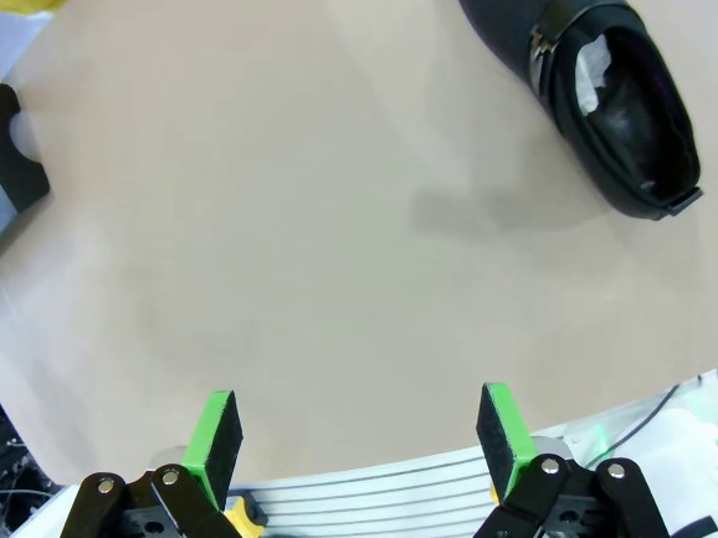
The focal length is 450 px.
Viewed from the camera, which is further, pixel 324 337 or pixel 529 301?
pixel 324 337

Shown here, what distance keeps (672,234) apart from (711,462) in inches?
11.88

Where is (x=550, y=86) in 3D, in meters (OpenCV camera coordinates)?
(0.109, -0.103, 0.226)

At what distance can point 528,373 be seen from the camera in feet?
1.164

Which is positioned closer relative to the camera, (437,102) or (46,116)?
(437,102)

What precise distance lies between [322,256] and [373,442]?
0.625ft

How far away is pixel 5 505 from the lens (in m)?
2.037

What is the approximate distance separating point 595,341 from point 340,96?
0.281 m

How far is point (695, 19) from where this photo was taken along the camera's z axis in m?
0.232

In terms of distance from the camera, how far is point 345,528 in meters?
0.658

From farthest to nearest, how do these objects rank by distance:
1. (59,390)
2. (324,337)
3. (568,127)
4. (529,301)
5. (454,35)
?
1. (59,390)
2. (324,337)
3. (529,301)
4. (454,35)
5. (568,127)

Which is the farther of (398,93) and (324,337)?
(324,337)

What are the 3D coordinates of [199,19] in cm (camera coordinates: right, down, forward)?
(-13.8, -21.7, 33.4)

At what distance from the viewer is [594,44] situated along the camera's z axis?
237mm

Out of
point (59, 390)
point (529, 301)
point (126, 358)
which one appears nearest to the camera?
point (529, 301)

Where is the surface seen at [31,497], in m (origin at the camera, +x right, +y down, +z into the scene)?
(-2.213, 1.557, 2.192)

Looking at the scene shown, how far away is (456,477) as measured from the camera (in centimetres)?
57.0

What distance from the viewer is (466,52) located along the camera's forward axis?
293 mm

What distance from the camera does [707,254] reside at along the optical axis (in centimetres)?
28.3

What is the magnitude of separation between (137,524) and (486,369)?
0.324 meters

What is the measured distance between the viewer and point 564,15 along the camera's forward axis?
195 millimetres

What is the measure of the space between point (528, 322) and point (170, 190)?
1.099ft

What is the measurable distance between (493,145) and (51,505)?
200.8 cm
